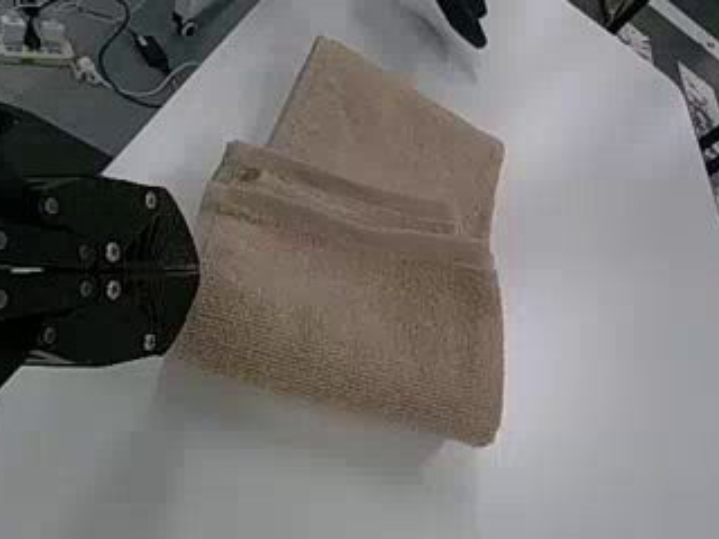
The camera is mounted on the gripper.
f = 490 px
Prompt: I want to know how far pixel (x=706, y=115) is from the camera.
[A] 238.1 centimetres [B] 533.5 centimetres [C] 356.4 centimetres
Response: [C] 356.4 centimetres

Prompt: How far from the camera would you say pixel (x=589, y=70) is?
[A] 67.1 centimetres [B] 45.3 centimetres [C] 99.2 centimetres
Response: [A] 67.1 centimetres

Prompt: how far pixel (x=706, y=115) from pixel (x=457, y=111)
[A] 599.4 centimetres [B] 409.2 centimetres
Response: [B] 409.2 centimetres

Prompt: How far into the scene is pixel (x=228, y=367), counting from the camera?
[A] 15.1 centimetres [B] 23.1 centimetres
Response: [B] 23.1 centimetres

Prompt: Which one is farther, camera-wise: pixel (x=19, y=111) or pixel (x=428, y=149)?
[A] pixel (x=428, y=149) [B] pixel (x=19, y=111)
Response: [B] pixel (x=19, y=111)

